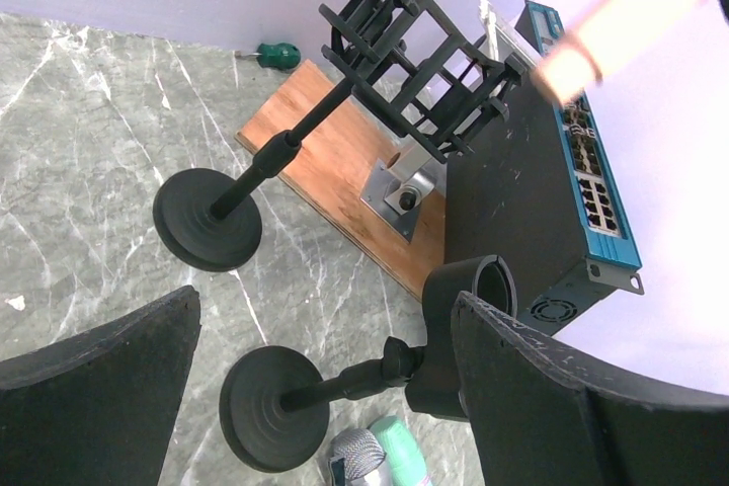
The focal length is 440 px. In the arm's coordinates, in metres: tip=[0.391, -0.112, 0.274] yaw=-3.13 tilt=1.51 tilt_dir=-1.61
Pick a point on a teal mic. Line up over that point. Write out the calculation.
Teal mic: at (405, 458)
Going straight down, the gripper lands at: (120, 426)
Offset right in the image ≈ 0.258 m
Offset up in the image ≈ 0.001 m
Image right, in the arm's axes = (cos(yaw), sin(yaw)) = (cos(-3.13), sin(-3.13)) = (-1.000, -0.012)
Image up, in the arm's axes = (-sin(yaw), cos(yaw)) = (0.012, -1.000)
Move = offset right * image right + offset up * image up = 0.258 * (-1.000, -0.012) + 0.001 * (0.012, -1.000) = (-0.258, -0.004) m
Target = tip + move = (0.391, -0.112) + (-0.258, -0.004) = (0.133, -0.116) m
Distance to move = sqrt((-0.258)^2 + (-0.004)^2) = 0.258 m
Lined up before the move (within 0.02 m)? 0.258 >= 0.02, so no
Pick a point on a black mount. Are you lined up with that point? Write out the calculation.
Black mount: at (203, 199)
Going straight down, the gripper lands at: (120, 426)
Offset right in the image ≈ 0.012 m
Offset up in the image ≈ 0.206 m
Image right, in the arm's axes = (cos(yaw), sin(yaw)) = (cos(-3.13), sin(-3.13)) = (-1.000, -0.012)
Image up, in the arm's axes = (-sin(yaw), cos(yaw)) = (0.012, -1.000)
Move = offset right * image right + offset up * image up = 0.012 * (-1.000, -0.012) + 0.206 * (0.012, -1.000) = (-0.010, -0.206) m
Target = tip + move = (0.391, -0.112) + (-0.010, -0.206) = (0.381, -0.318) m
Distance to move = sqrt((-0.010)^2 + (-0.206)^2) = 0.206 m
Lined up (within 0.02 m)? 0.206 >= 0.02, so no
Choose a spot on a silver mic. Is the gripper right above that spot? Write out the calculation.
Silver mic: at (357, 448)
Going straight down, the gripper lands at: (120, 426)
Offset right in the image ≈ 0.196 m
Offset up in the image ≈ 0.004 m
Image right, in the arm's axes = (cos(yaw), sin(yaw)) = (cos(-3.13), sin(-3.13)) = (-1.000, -0.012)
Image up, in the arm's axes = (-sin(yaw), cos(yaw)) = (0.012, -1.000)
Move = offset right * image right + offset up * image up = 0.196 * (-1.000, -0.012) + 0.004 * (0.012, -1.000) = (-0.196, -0.006) m
Target = tip + move = (0.391, -0.112) + (-0.196, -0.006) = (0.195, -0.118) m
Distance to move = sqrt((-0.196)^2 + (-0.006)^2) = 0.196 m
Lined up (within 0.02 m)? 0.196 >= 0.02, so no
